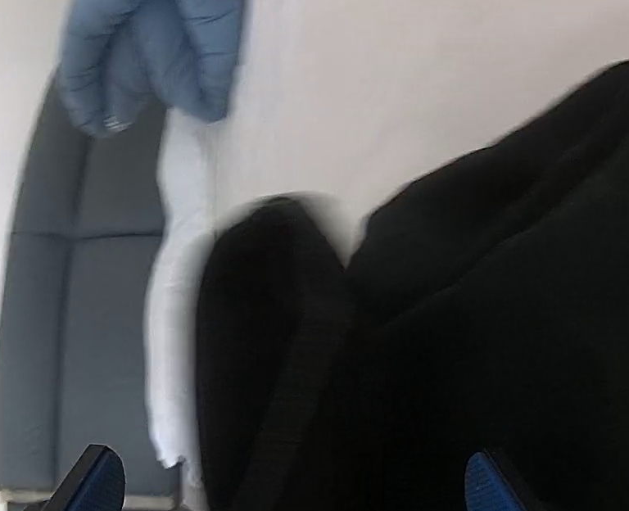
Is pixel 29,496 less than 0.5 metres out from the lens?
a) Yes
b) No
b
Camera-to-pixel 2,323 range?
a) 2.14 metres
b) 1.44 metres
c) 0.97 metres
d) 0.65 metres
b
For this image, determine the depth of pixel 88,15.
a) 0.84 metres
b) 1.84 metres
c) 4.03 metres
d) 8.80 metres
a
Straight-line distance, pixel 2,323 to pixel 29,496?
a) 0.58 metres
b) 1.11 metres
a
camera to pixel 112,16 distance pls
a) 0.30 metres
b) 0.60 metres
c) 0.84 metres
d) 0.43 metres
c
